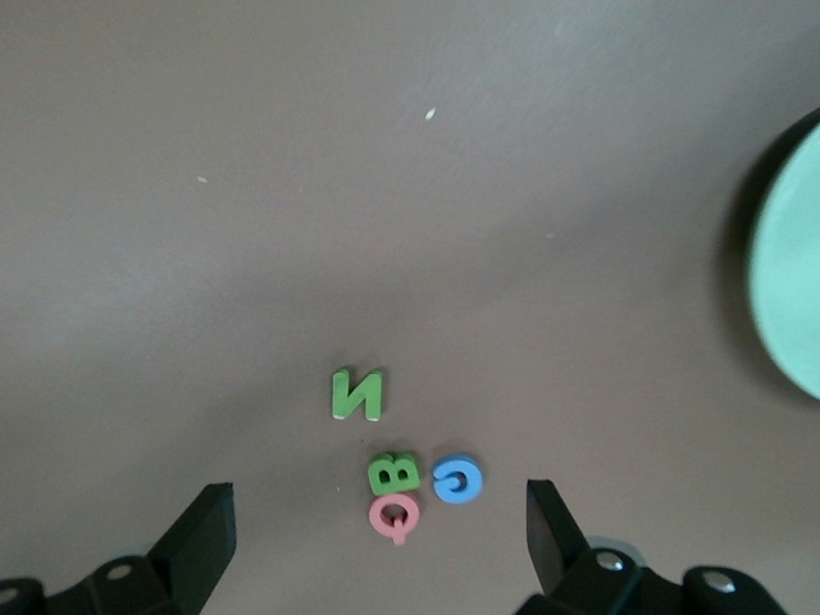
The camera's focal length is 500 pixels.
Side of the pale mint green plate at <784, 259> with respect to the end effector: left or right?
right

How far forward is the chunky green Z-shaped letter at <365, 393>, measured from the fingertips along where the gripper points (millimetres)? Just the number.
144

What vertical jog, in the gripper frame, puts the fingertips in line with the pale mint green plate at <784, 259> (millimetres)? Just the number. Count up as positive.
74

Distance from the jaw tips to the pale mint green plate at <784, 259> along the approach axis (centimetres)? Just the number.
14

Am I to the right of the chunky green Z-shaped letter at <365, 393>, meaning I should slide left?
yes

